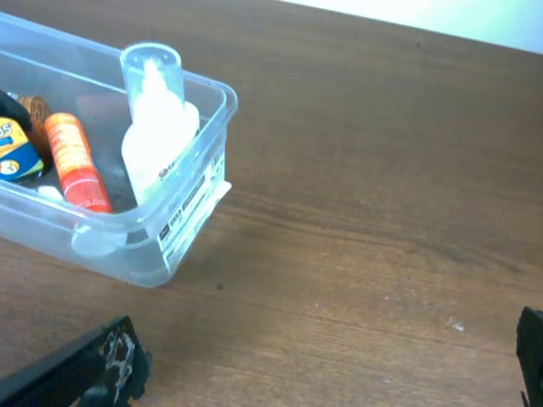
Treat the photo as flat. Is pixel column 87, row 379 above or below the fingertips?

below

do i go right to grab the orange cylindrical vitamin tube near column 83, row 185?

nope

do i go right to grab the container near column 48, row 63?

nope

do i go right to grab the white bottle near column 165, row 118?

nope

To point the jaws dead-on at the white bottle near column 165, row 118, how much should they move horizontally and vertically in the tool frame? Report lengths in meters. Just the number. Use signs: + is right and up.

[-0.088, 0.027]

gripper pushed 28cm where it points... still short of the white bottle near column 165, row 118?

nope

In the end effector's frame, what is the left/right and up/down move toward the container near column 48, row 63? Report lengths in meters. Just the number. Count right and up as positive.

[-0.208, 0.052]

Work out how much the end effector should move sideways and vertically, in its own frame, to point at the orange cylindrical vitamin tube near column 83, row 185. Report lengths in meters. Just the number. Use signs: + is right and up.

[-0.172, -0.031]

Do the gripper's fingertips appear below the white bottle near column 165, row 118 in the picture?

yep

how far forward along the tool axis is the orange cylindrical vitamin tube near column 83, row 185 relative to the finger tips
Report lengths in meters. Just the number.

0.179

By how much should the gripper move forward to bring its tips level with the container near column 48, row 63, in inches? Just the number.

9.0

